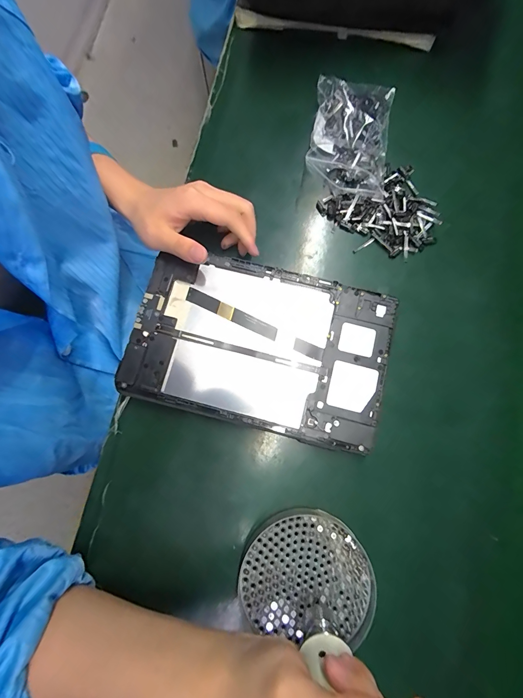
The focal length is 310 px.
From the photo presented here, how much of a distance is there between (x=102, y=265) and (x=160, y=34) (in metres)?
1.779

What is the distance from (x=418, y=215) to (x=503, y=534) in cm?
32.6

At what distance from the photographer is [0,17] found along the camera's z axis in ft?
0.634

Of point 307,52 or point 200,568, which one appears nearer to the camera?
point 200,568

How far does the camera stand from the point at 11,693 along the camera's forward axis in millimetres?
197

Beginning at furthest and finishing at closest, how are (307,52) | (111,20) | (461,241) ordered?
(111,20)
(307,52)
(461,241)

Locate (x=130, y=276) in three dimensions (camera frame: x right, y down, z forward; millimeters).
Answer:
(-182, -100, 435)

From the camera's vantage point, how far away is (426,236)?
33.9 centimetres

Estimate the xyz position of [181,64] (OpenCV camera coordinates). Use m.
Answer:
(-0.376, -1.331, 1.464)

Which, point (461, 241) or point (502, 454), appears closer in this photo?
point (502, 454)

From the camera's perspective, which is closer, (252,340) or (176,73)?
(252,340)

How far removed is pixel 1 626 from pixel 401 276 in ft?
1.456

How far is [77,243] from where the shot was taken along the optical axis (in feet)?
1.035

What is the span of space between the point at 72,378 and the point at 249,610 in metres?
0.289

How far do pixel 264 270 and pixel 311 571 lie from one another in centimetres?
27.9

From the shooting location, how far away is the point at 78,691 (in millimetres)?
207

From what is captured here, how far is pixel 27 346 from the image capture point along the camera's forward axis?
301 millimetres

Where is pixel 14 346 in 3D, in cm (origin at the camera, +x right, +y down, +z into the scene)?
(-23.0, -0.2, 29.1)

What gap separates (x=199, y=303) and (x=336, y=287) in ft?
0.443

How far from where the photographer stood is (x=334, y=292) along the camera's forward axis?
306mm

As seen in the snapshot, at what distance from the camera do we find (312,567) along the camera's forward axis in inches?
10.84

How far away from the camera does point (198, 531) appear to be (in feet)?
0.960

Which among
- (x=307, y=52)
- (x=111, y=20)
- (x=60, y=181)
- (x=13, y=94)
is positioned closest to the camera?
(x=13, y=94)
